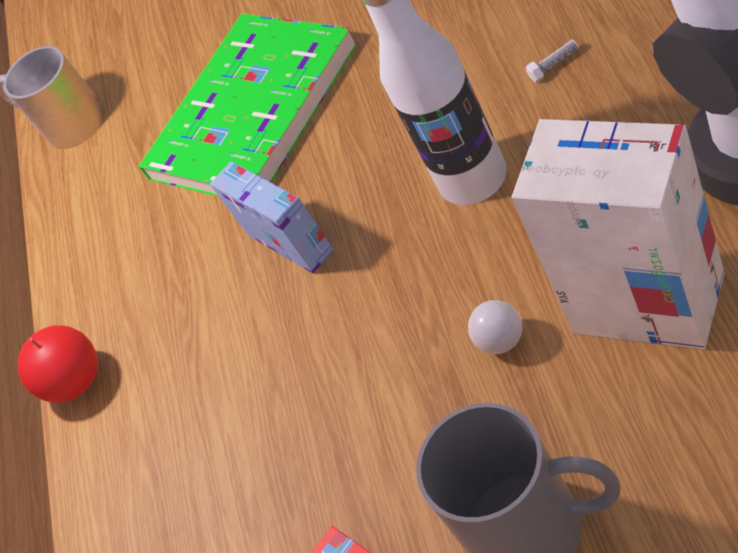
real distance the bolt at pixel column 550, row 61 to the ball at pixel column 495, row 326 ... 28.1 cm.
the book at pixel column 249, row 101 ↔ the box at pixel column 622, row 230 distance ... 48.7 cm.
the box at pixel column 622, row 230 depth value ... 78.7 cm.
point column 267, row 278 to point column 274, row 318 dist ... 4.4 cm.
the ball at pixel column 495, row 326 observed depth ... 91.1 cm.
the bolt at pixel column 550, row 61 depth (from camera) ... 107.4 cm.
